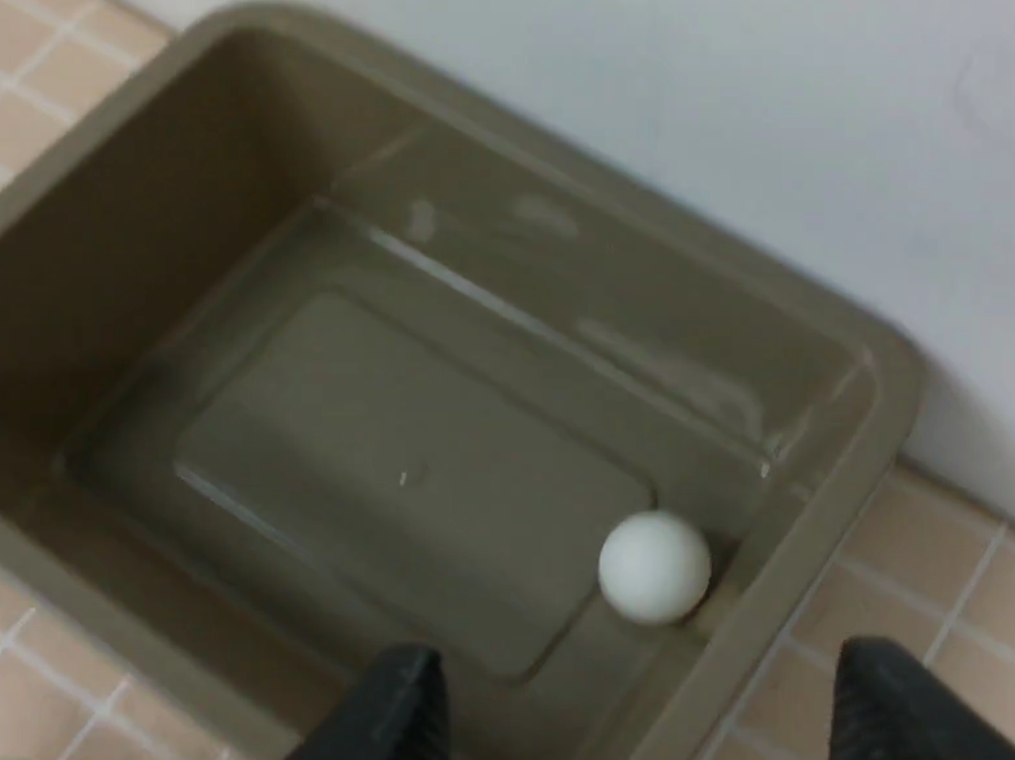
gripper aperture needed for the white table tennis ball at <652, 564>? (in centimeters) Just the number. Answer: 4.0
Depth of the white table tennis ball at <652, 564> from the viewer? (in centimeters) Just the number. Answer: 41.2
